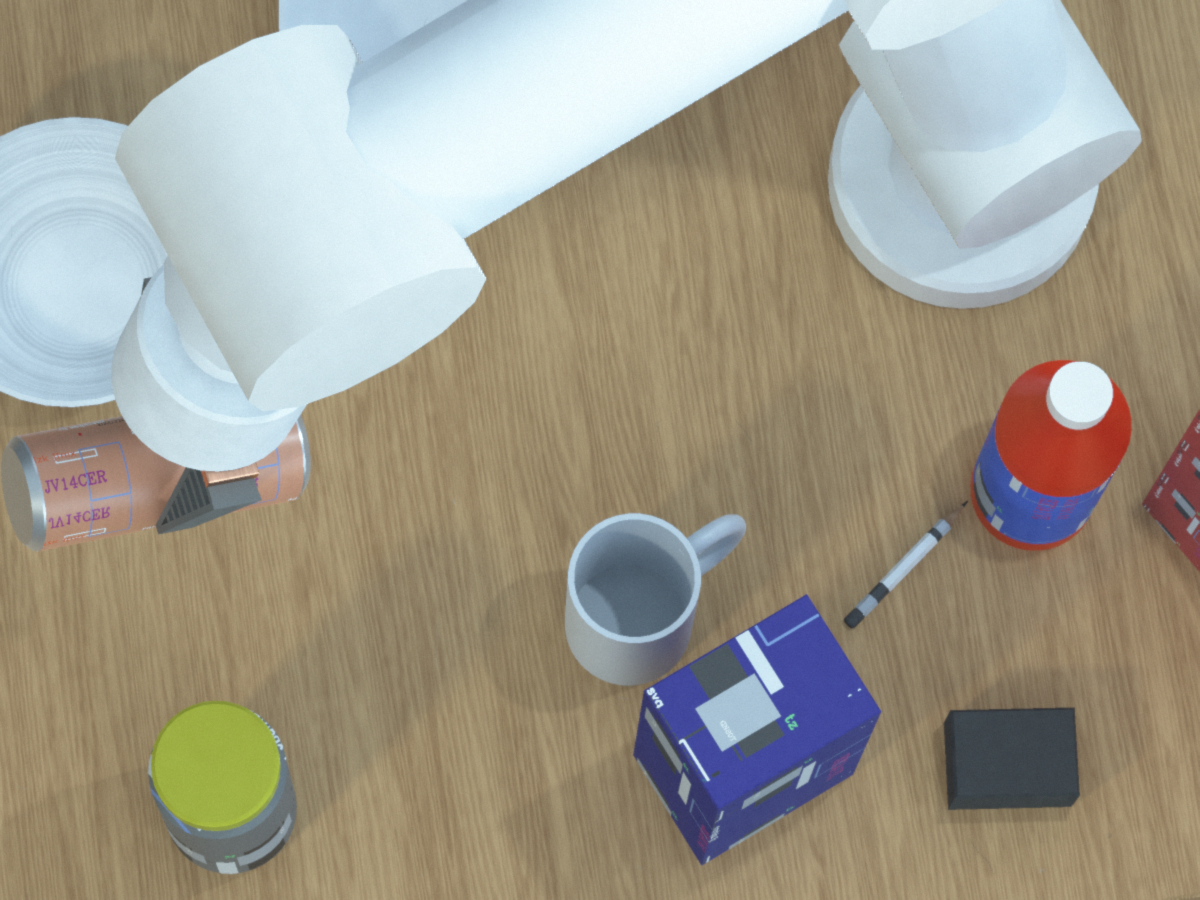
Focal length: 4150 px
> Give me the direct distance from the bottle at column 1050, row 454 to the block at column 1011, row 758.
17 cm.
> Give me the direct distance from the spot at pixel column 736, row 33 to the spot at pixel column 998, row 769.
57 cm.
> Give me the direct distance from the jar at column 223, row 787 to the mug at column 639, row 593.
27 cm.
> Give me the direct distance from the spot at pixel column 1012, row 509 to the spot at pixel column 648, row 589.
19 cm.
